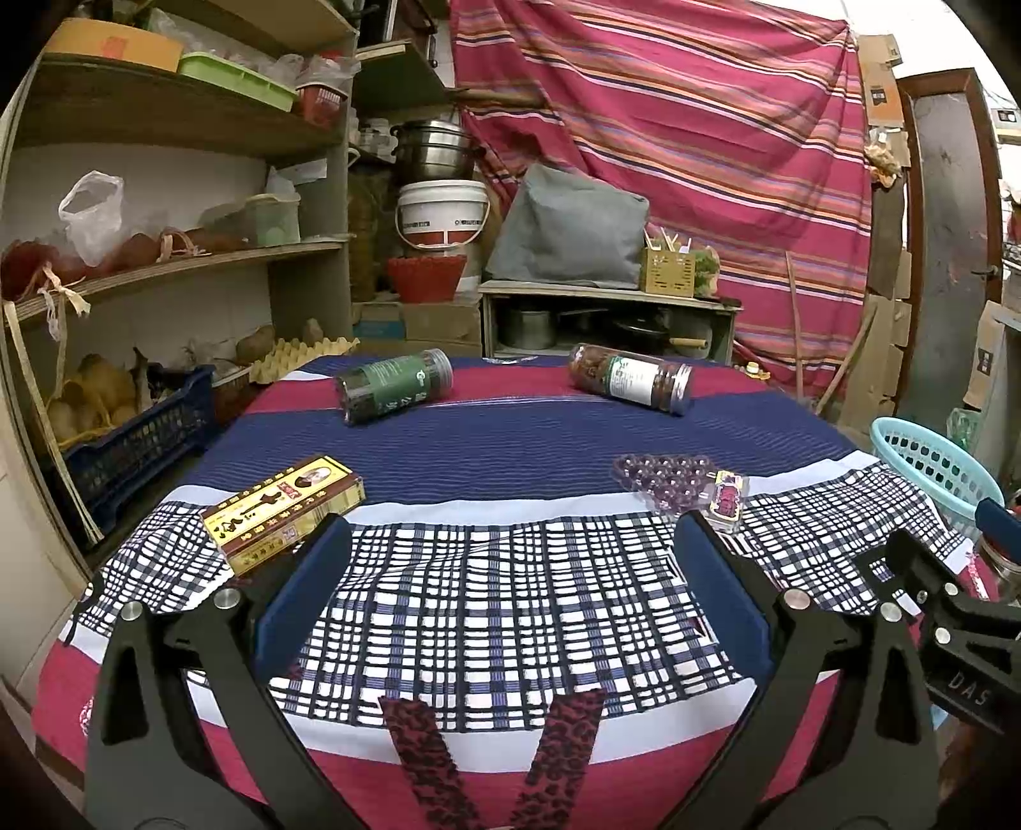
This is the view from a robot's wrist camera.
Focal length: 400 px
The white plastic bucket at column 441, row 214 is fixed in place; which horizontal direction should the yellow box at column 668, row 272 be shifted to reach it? Left
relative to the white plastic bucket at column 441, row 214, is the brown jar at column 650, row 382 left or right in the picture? Right
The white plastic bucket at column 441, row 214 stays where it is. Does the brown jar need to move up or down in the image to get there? Up
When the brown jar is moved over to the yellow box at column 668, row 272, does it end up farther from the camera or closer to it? Farther
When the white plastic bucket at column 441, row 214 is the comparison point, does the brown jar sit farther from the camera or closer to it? Closer
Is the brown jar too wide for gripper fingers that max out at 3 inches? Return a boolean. False
